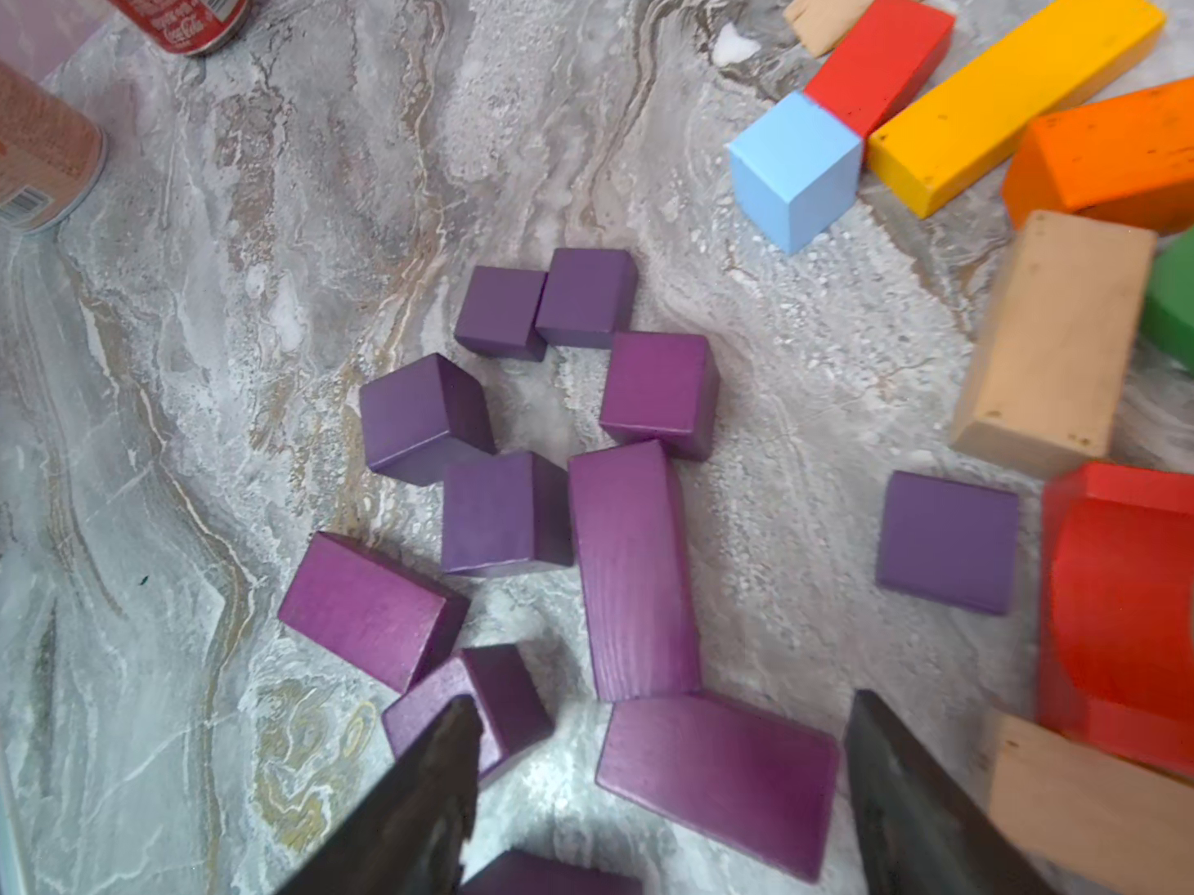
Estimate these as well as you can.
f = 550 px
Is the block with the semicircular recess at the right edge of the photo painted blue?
No, the block with the recess at the right edge is red.
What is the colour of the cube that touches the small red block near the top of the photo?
Light blue.
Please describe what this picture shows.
The picture shows many purple blocks and a number of blocks in other colours scattered on a marbled surface, with two cans at the upper left and dark gripper fingers at the bottom.
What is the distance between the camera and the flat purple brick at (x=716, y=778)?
Approximately 14.2 cm.
